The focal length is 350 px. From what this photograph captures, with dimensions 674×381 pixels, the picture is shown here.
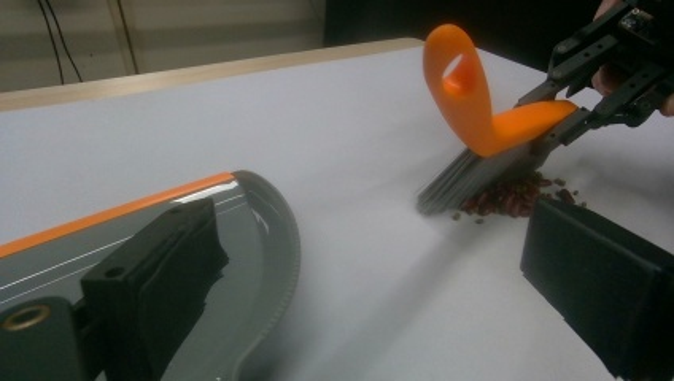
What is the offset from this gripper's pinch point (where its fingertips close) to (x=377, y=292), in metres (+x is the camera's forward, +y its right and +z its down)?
(0.082, 0.013, 0.050)

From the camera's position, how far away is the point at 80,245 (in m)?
0.19

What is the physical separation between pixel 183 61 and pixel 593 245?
5.276ft

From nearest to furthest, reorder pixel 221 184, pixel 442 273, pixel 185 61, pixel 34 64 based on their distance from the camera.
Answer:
pixel 442 273, pixel 221 184, pixel 34 64, pixel 185 61

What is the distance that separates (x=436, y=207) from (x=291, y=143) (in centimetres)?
13.5

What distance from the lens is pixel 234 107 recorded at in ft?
1.14

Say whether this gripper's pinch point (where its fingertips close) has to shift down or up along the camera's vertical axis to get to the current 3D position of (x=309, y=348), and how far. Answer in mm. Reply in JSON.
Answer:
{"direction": "down", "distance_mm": 69}

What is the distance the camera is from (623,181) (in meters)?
0.32

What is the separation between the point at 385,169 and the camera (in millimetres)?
291

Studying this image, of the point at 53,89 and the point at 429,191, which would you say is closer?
the point at 429,191

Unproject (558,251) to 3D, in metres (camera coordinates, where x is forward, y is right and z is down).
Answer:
(0.076, 0.049, 0.013)

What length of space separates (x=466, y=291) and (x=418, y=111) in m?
0.24

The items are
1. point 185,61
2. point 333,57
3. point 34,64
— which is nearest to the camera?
point 333,57

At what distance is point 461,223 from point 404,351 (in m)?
0.11

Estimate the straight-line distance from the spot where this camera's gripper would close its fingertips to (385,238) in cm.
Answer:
12.0

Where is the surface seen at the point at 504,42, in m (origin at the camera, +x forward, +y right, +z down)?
(0.899, 0.439, -0.391)

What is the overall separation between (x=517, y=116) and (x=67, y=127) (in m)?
0.35

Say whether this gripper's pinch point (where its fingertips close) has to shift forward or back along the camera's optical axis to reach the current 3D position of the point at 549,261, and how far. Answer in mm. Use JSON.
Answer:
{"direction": "back", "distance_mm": 35}

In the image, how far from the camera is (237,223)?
0.22 m

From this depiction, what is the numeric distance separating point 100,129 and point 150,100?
63 mm

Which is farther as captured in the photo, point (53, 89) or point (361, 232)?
point (53, 89)

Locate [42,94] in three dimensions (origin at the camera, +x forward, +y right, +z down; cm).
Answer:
(36.6, -31.6, -10.3)

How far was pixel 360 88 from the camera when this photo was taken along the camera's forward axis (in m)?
0.42

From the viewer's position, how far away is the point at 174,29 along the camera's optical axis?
1.33 meters

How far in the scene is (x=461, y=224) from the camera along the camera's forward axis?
0.25 m

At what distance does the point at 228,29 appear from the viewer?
1449mm

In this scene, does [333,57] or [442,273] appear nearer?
[442,273]
